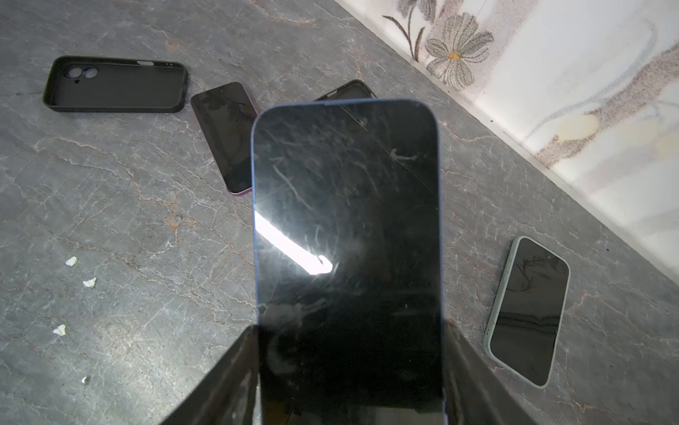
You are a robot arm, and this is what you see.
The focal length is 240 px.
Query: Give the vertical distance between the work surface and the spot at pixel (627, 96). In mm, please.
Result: 103
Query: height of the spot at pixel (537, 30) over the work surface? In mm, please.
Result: 104
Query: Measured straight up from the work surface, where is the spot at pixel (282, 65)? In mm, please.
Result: 0
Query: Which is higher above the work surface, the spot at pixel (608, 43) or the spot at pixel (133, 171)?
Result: spot at pixel (608, 43)
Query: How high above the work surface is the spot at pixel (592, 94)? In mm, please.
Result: 86
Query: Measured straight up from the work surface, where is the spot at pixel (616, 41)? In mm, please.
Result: 135
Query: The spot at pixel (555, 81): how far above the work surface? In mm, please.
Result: 74
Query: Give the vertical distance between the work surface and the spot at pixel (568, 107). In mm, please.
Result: 59
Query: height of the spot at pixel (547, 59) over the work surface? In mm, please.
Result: 87
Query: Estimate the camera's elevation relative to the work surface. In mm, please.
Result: 282
